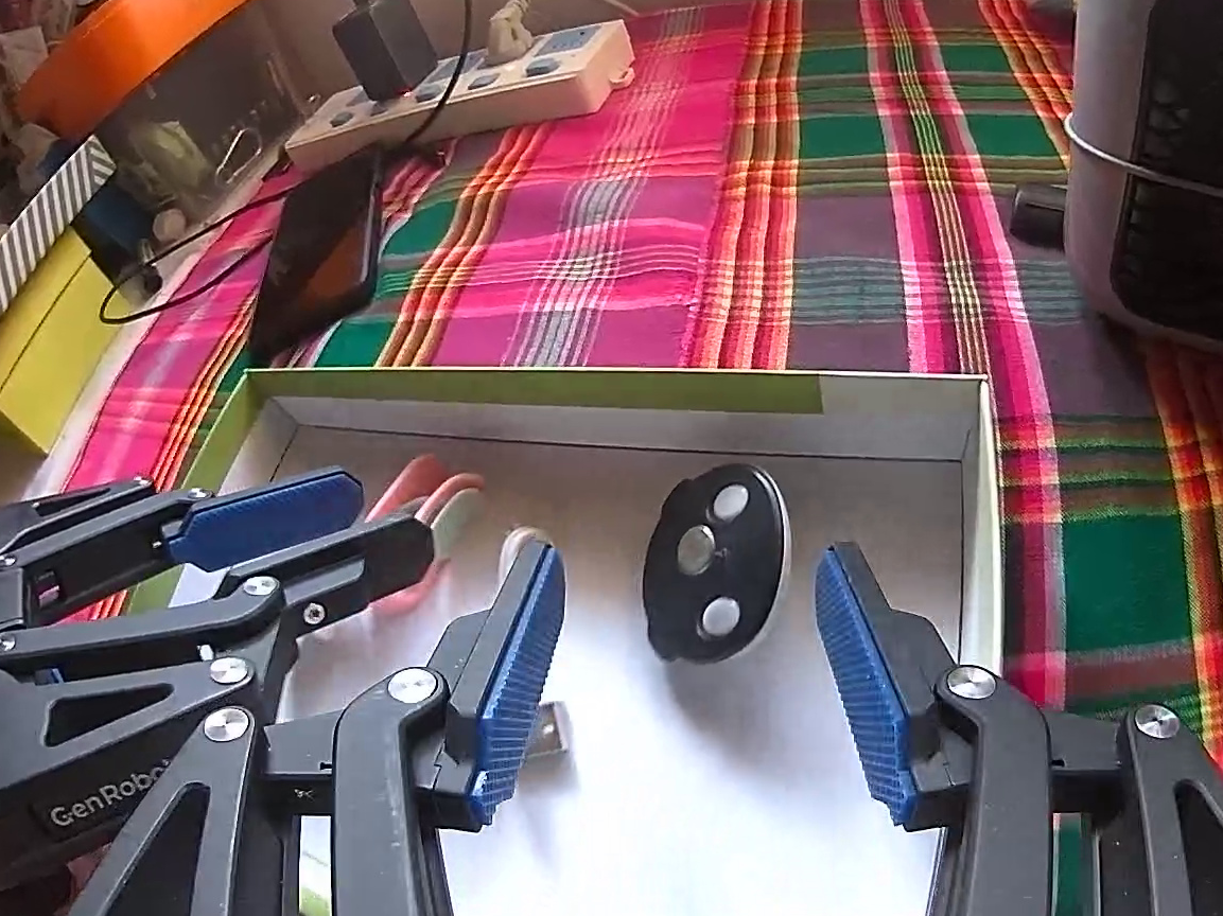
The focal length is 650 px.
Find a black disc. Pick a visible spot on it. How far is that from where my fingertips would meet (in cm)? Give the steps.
Where the fingertips would meet: pixel (689, 574), depth ≈ 12.9 cm
Black disc: pixel (716, 564), depth ≈ 13.3 cm
Ahead = object depth - fingertip depth = 13.3 - 12.9 = 0.4 cm
Right of the fingertips ≈ 0.6 cm
Down from the fingertips ≈ -0.1 cm
Straight-line distance = √(ahead² + right² + down²) = √(0.4² + 0.6² + (-0.1)²) = 0.7 cm
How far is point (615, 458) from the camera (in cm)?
18.1
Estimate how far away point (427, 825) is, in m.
0.060
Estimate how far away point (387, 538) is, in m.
0.136
